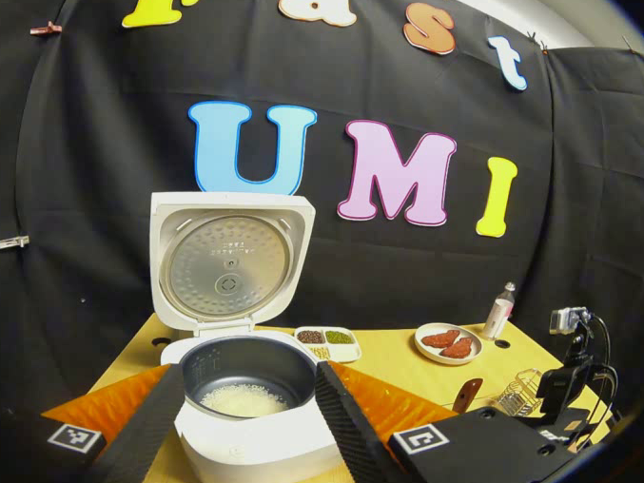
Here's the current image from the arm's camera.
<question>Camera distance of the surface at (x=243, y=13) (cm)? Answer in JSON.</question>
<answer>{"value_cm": 59.4}</answer>
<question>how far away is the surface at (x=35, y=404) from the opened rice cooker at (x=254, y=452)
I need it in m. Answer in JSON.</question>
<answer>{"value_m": 0.984}</answer>
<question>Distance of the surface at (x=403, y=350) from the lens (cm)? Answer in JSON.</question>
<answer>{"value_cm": 75.1}</answer>
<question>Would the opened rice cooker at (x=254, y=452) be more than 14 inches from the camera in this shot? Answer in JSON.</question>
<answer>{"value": false}</answer>
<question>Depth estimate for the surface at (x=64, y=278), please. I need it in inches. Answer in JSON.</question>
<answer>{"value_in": 26.1}</answer>
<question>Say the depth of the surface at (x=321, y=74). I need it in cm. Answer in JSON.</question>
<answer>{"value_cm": 70.6}</answer>
